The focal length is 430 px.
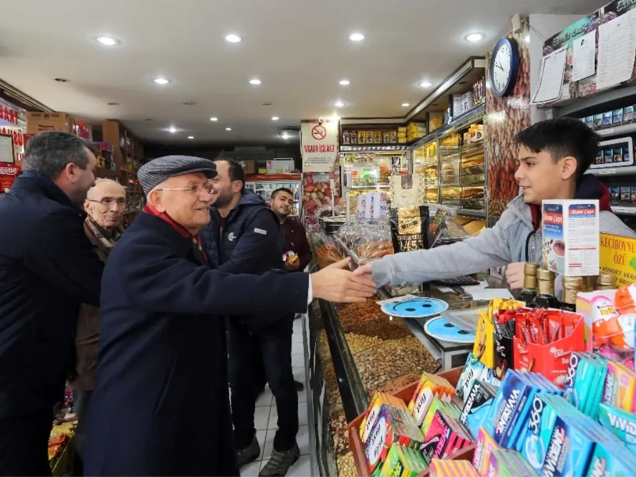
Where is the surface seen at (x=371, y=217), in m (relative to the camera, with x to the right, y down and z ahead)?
(0.41, -0.17, 3.30)

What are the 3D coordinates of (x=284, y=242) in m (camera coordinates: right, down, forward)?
(-0.35, 0.04, 4.52)

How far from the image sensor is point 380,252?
2439 millimetres

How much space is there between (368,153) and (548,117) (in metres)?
5.30

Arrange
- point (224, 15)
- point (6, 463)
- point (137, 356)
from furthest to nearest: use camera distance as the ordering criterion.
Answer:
point (224, 15), point (6, 463), point (137, 356)

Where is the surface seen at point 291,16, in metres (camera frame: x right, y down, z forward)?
(-0.25, -2.10, 4.03)

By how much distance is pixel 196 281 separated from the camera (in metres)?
1.33

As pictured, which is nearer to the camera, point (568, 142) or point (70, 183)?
point (568, 142)

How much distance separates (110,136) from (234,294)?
9.11 m

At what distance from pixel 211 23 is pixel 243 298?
3.74 metres

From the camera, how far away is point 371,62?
215 inches

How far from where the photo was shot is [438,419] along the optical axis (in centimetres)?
93

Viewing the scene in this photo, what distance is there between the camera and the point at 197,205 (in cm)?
156

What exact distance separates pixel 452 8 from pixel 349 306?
10.3 ft

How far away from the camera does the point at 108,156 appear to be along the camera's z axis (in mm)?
8353

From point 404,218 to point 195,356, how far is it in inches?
57.1

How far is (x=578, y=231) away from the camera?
1014 mm

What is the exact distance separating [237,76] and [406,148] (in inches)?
166

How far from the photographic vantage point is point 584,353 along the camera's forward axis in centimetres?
76

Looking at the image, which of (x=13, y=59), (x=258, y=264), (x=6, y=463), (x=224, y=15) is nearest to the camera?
(x=6, y=463)

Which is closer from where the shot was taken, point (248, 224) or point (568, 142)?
point (568, 142)

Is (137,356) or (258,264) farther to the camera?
(258,264)

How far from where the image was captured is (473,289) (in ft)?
7.15
